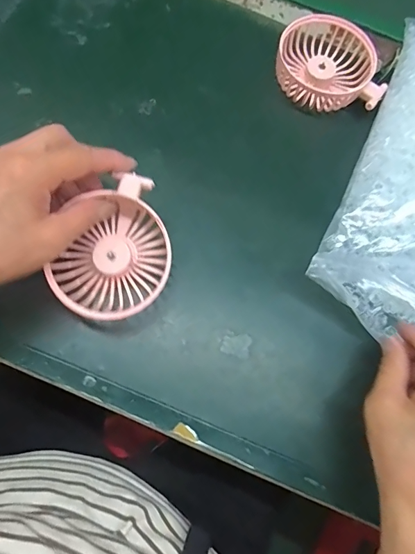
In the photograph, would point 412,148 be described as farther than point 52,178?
Yes

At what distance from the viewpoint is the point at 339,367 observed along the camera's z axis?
1.051 ft

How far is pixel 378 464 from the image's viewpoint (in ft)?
0.799

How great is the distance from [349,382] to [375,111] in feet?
0.800

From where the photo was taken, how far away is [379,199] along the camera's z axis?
0.338 metres

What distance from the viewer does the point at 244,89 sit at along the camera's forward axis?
0.384 m

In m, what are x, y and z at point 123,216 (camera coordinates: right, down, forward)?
(-0.064, -0.046, 0.306)

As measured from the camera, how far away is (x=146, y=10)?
398 millimetres

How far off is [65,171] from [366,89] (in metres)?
0.276

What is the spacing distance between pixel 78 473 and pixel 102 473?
0.073 ft

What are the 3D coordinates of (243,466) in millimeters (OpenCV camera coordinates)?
(26, 138, 289)

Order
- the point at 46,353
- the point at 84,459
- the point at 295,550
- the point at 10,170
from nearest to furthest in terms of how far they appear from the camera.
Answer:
the point at 10,170
the point at 46,353
the point at 84,459
the point at 295,550

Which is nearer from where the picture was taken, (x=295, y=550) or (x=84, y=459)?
(x=84, y=459)

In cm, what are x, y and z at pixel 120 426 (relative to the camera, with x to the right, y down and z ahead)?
(-11.5, 19.7, 52.6)

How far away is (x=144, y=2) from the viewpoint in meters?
0.401

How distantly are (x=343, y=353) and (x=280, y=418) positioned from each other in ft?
0.240

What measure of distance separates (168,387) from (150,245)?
11.0 cm

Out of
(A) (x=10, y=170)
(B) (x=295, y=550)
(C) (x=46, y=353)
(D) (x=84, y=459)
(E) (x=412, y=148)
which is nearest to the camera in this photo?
(A) (x=10, y=170)

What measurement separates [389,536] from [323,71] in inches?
14.73

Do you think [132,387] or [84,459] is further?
[84,459]

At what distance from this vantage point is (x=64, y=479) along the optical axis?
1.107 feet

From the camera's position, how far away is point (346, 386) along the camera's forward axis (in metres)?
0.316

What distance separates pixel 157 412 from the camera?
0.963 feet
